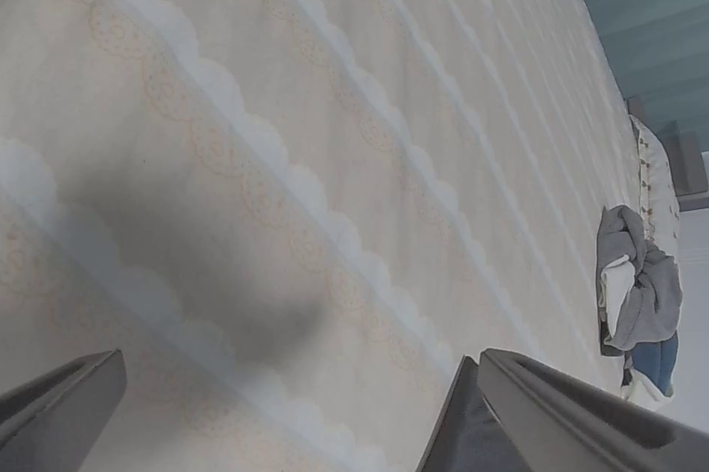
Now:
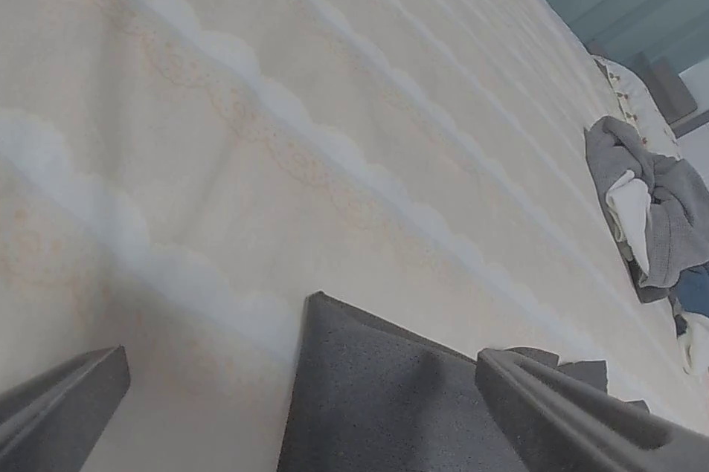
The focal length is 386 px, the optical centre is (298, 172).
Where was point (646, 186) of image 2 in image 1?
[634, 270]
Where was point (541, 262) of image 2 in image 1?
[548, 319]
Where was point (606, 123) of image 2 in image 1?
[621, 210]
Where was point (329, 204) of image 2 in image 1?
[470, 288]
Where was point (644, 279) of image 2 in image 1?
[608, 339]
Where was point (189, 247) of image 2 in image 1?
[424, 315]
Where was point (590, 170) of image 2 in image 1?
[596, 246]
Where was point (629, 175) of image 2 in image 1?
[624, 258]
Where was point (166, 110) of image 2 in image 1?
[422, 239]
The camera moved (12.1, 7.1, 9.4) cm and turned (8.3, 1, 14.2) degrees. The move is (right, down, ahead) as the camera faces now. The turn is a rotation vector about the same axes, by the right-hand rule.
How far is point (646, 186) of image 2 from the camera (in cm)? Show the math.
Match in image 1: (634, 270)
Lens distortion: too large to triangulate
Estimated depth ≈ 37.2 cm
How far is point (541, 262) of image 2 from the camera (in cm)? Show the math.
Match in image 1: (548, 319)
Lens distortion: too large to triangulate
Estimated depth ≈ 22.0 cm
